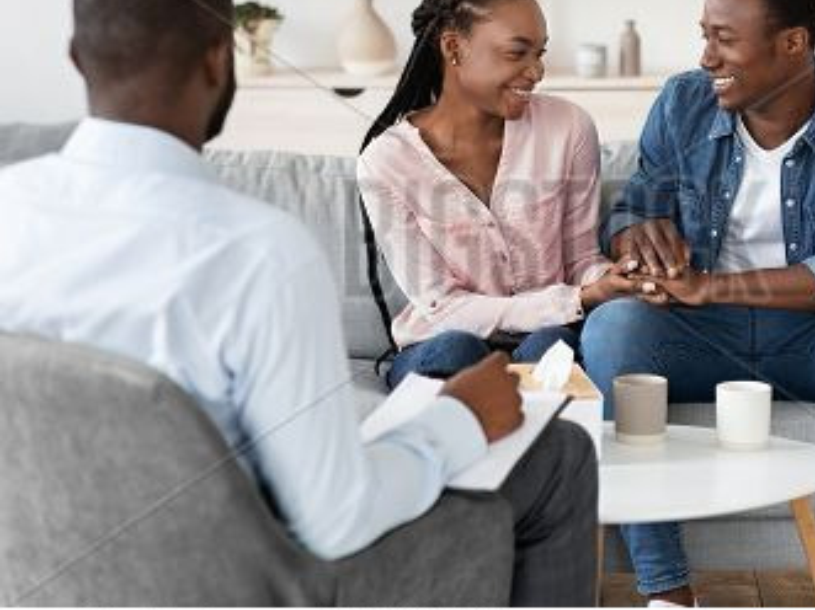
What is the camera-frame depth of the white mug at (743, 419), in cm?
401.6
